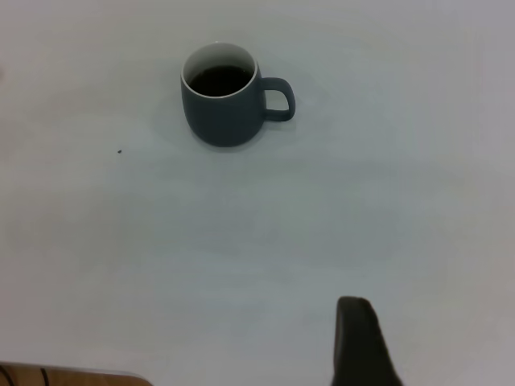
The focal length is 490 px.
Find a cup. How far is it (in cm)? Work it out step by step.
Pixel: (224, 104)
Opposite edges: (208, 45), (255, 135)
Size in the image = √((255 − 208)² + (135 − 45)²) = 102 px
Real size ≈ 11.7 cm
Distance = focal length × real size / size in the image = 490 × 11.7 / 102 = 56.2 cm
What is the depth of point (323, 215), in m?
0.53
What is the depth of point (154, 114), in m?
0.61
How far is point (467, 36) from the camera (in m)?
0.66
